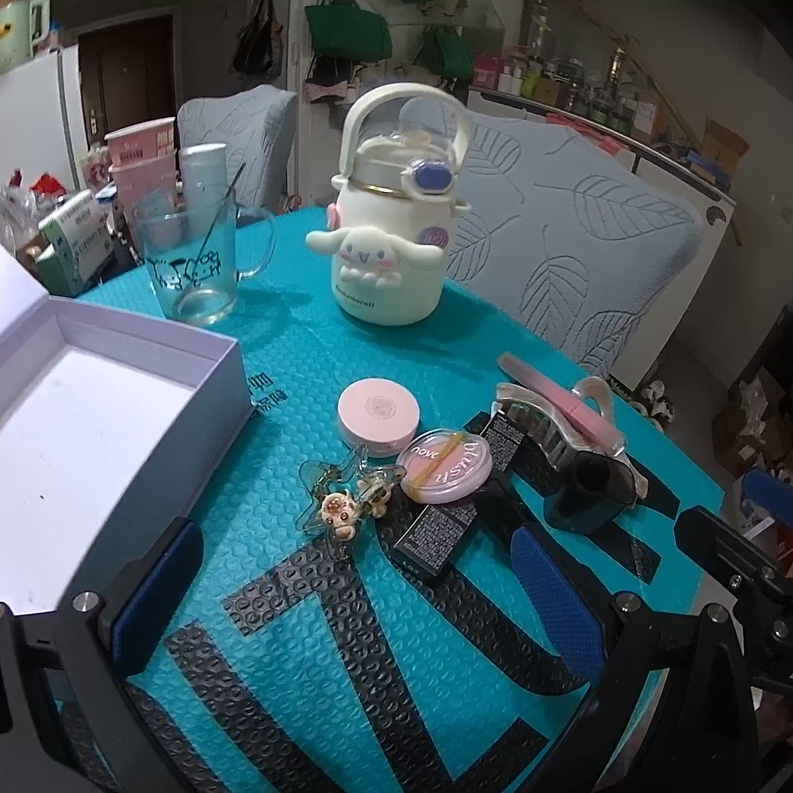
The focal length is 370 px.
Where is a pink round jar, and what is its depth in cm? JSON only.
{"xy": [379, 415], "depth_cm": 22.2}
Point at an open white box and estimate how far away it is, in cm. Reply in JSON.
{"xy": [154, 332], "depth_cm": 22.6}
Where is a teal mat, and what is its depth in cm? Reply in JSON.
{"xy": [330, 640], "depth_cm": 15.7}
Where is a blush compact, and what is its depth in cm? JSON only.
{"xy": [443, 466], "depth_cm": 19.4}
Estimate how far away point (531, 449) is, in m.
0.238
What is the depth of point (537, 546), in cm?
9.0
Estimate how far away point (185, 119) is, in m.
0.604
